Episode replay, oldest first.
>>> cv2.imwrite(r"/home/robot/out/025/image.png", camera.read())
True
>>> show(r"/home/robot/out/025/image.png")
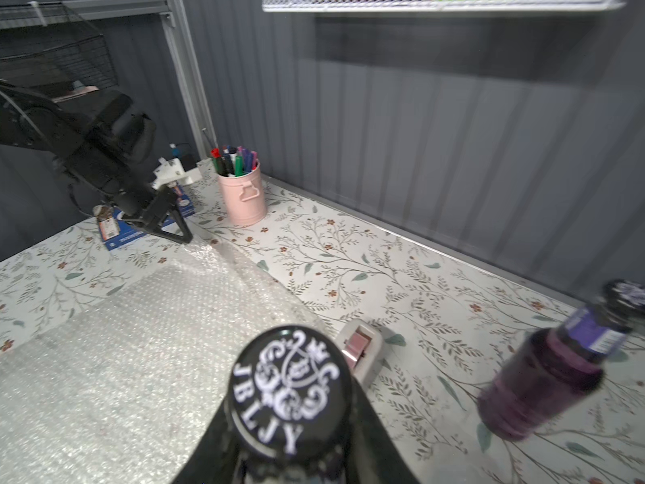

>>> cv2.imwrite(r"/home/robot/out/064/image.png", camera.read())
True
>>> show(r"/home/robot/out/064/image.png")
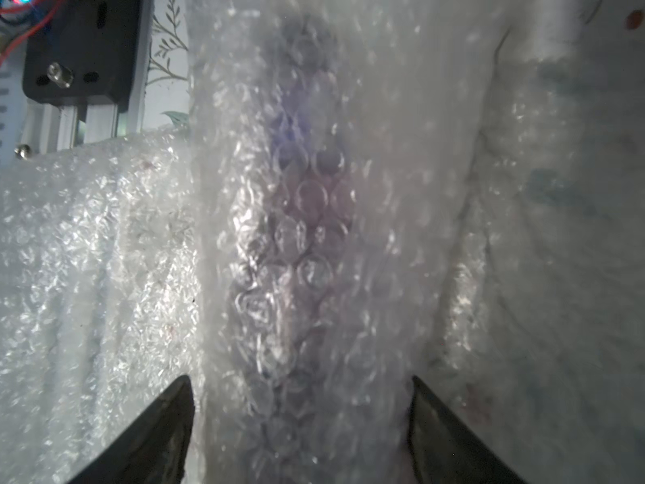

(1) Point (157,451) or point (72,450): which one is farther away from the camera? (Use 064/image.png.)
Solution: point (72,450)
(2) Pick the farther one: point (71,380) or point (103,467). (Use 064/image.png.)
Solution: point (71,380)
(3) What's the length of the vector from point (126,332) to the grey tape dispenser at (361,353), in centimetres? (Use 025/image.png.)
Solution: approx. 36.4 centimetres
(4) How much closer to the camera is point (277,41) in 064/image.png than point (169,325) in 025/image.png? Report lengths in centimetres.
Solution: 35.1 centimetres
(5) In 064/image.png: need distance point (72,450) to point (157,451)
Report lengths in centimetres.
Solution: approx. 12.6 centimetres
